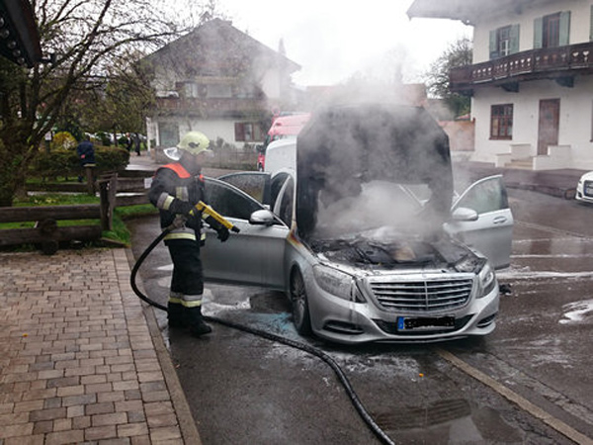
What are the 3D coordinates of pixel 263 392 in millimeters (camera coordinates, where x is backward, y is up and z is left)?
(-4516, -1312, 256)

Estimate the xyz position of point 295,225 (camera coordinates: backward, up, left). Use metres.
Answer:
(-6.21, -0.04, 0.02)

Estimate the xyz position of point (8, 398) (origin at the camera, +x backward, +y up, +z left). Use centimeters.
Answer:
(-424, -128, 209)

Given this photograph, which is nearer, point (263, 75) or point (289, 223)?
point (289, 223)

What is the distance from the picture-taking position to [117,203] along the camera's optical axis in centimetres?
1423

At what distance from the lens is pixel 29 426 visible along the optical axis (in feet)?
12.5

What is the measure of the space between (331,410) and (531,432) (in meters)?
1.34

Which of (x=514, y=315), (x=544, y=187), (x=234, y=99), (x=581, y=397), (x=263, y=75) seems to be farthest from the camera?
(x=544, y=187)

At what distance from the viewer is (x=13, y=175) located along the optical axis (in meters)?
12.2

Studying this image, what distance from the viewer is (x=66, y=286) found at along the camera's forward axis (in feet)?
24.2

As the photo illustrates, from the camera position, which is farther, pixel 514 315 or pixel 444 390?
pixel 514 315

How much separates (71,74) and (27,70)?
0.97 m

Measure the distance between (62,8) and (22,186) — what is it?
180 inches

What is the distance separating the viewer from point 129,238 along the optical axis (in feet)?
36.0

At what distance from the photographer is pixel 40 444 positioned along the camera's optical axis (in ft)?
11.8

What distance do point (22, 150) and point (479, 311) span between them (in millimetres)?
12668

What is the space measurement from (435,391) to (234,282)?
2754 millimetres

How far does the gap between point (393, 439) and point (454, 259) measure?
7.05 ft

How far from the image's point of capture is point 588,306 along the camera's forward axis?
6.61m

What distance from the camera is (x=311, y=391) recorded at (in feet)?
14.9

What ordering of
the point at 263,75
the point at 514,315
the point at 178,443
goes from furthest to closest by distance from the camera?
the point at 263,75 > the point at 514,315 > the point at 178,443

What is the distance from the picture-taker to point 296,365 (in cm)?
503

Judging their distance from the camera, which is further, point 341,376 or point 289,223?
point 289,223
